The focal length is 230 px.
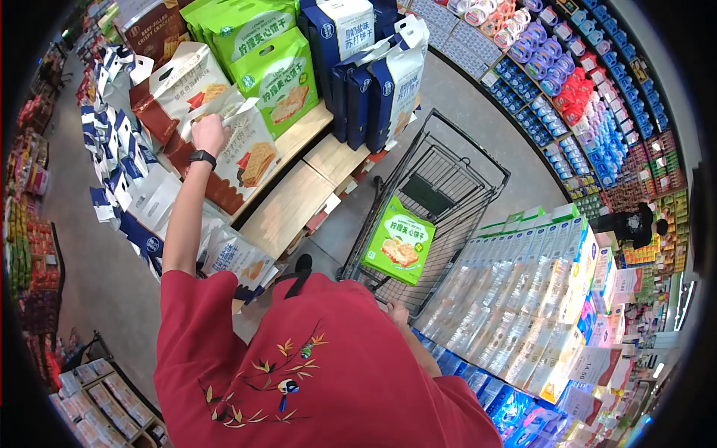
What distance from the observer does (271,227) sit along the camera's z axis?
0.877 metres

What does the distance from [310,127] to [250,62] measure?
37.4 centimetres

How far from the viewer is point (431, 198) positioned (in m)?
1.159

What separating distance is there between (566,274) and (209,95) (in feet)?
4.778

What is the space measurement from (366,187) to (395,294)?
88.3 centimetres

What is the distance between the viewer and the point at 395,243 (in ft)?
3.457

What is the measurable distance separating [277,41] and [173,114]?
0.386 metres

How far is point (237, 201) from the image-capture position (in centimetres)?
70.6

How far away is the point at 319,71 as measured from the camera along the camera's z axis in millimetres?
686

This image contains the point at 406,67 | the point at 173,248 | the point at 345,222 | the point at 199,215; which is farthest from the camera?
the point at 345,222

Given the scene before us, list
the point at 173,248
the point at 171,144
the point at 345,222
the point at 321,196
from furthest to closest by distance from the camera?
the point at 345,222 > the point at 321,196 > the point at 171,144 > the point at 173,248

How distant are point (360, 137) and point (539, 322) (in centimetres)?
103.9

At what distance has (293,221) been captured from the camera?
898 millimetres

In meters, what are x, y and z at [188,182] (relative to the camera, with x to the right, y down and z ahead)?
(-0.317, -0.073, 0.346)

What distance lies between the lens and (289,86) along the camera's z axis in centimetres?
66.9

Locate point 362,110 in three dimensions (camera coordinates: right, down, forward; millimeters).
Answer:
(23, -409, 783)

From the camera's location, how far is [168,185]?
16.07 inches

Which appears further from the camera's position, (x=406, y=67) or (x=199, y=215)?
(x=406, y=67)

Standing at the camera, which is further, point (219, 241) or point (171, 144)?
point (219, 241)

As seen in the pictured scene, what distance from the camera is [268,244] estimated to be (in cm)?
85.6

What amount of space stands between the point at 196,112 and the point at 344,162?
64.5 cm

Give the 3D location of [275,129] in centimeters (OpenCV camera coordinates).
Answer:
(-29.7, -34.1, 76.7)

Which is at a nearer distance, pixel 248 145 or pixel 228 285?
pixel 228 285
